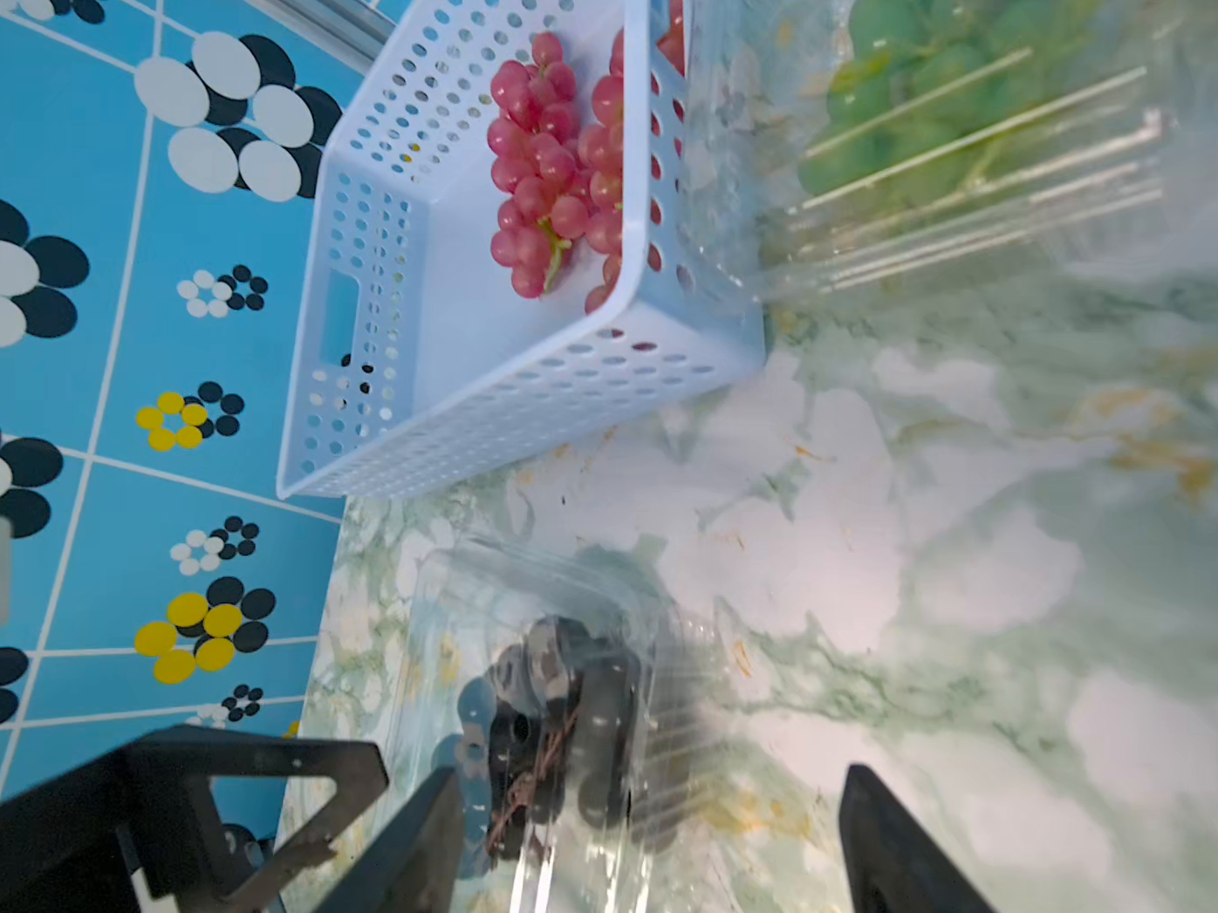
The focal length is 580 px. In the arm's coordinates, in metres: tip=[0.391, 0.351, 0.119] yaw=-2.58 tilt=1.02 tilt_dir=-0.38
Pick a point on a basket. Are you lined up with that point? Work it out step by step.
Basket: pixel (511, 395)
Going straight down, the gripper lands at: (892, 740)
Offset right in the image ≈ -0.106 m
Offset up in the image ≈ 0.111 m
Image right, in the arm's axes = (cos(yaw), sin(yaw)) = (cos(-2.58), sin(-2.58)) = (-0.846, -0.533)
Image up, in the arm's axes = (-sin(yaw), cos(yaw)) = (0.533, -0.846)
Move = offset right × image right + offset up × image up = -0.106 × (-0.846, -0.533) + 0.111 × (0.533, -0.846) = (0.149, -0.037) m
Target = tip + move = (0.391, 0.351) + (0.149, -0.037) = (0.540, 0.314) m
Distance to move = √(0.149² + (-0.037)²) = 0.154 m
Lined up (within 0.02 m)? 0.154 ≥ 0.02, so no
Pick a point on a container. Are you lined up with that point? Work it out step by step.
Container: pixel (552, 657)
Going straight down, the gripper lands at: (892, 740)
Offset right in the image ≈ -0.110 m
Offset up in the image ≈ 0.020 m
Image right, in the arm's axes = (cos(yaw), sin(yaw)) = (cos(-2.58), sin(-2.58)) = (-0.846, -0.533)
Image up, in the arm's axes = (-sin(yaw), cos(yaw)) = (0.533, -0.846)
Move = offset right × image right + offset up × image up = -0.110 × (-0.846, -0.533) + 0.020 × (0.533, -0.846) = (0.104, 0.042) m
Target = tip + move = (0.391, 0.351) + (0.104, 0.042) = (0.495, 0.393) m
Distance to move = √(0.104² + 0.042²) = 0.112 m
Lined up (within 0.02 m)? 0.112 ≥ 0.02, so no
